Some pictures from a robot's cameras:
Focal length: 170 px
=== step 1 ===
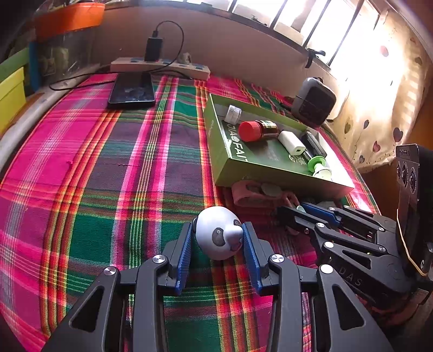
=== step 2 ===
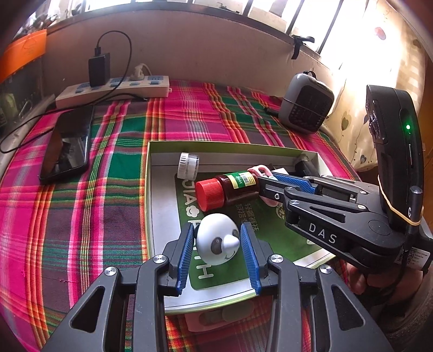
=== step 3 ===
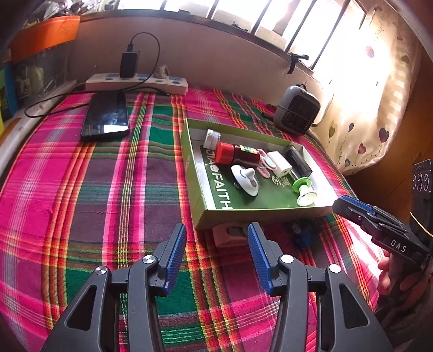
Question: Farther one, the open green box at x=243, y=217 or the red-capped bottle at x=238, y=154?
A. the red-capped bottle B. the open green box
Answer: A. the red-capped bottle

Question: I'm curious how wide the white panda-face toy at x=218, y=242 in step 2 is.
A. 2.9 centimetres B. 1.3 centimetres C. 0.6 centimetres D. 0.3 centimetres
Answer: A. 2.9 centimetres

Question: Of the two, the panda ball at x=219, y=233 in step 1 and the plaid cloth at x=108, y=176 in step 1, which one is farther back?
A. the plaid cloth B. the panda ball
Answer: A. the plaid cloth

